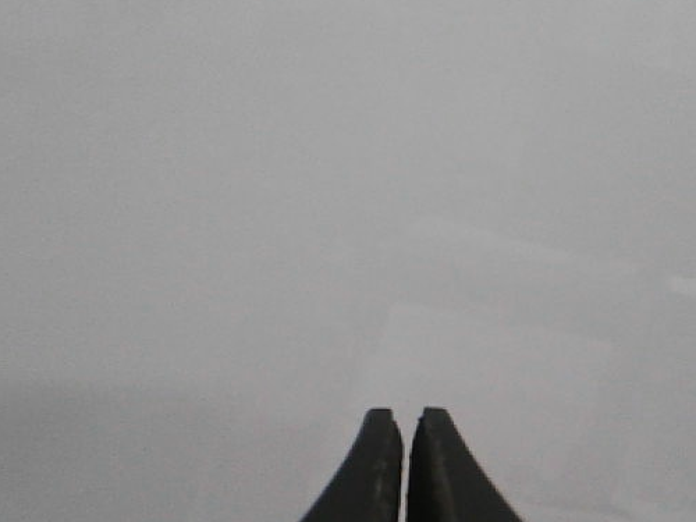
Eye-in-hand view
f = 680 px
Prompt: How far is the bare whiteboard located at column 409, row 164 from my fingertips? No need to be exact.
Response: 0.10 m

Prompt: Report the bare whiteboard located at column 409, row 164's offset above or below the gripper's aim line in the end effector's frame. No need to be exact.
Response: up: 0.03 m

